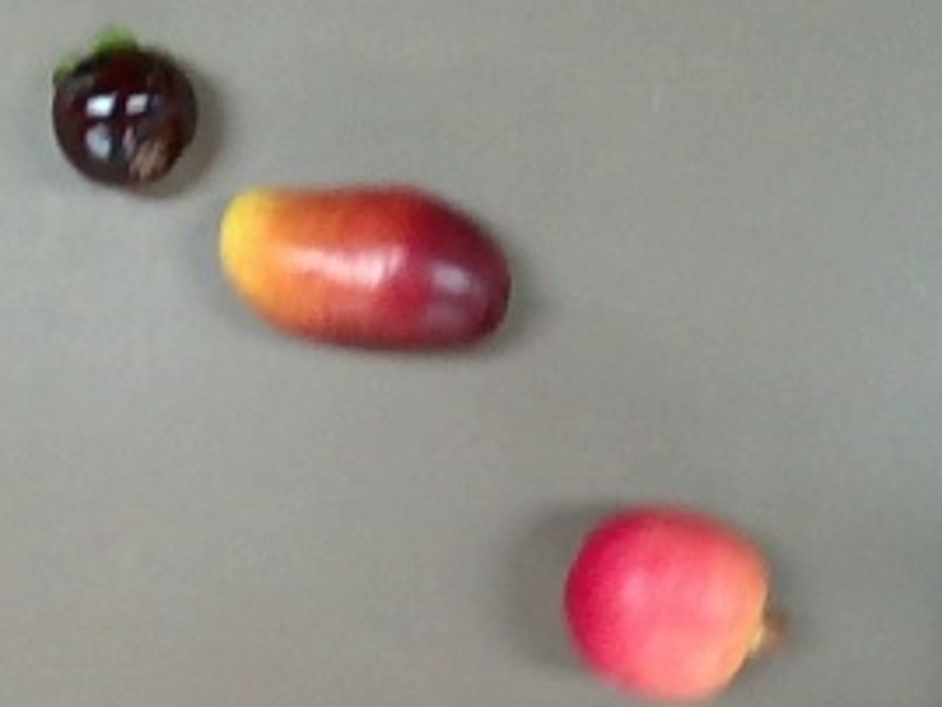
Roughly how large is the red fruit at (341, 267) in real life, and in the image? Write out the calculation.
True span: about 11.5 cm
Edge pixels: (225, 267), (509, 267)
Span in the image = 509 - 225 = 284 px
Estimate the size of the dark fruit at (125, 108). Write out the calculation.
True span: about 5.9 cm
Edge pixels: (71, 162), (173, 61)
Span in the image = sqrt((173 - 71)^2 + (162 - 61)^2) = 144 px
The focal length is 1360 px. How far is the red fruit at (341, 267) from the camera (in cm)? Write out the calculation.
Distance from the camera = focal length * true span / span in the image = 1360 * 11.5 / 284 = 55.1 cm
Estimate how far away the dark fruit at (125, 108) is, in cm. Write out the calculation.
Distance from the camera = focal length * true span / span in the image = 1360 * 5.9 / 144 = 55.7 cm
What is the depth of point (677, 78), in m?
0.565
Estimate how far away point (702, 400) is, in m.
0.574
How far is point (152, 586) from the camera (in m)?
0.616
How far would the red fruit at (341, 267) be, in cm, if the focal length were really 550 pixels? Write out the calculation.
Distance from the camera = focal length * true span / span in the image = 550 * 11.5 / 284 = 22.3 cm
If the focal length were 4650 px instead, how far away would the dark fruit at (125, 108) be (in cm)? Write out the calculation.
Distance from the camera = focal length * true span / span in the image = 4650 * 5.9 / 144 = 190.5 cm
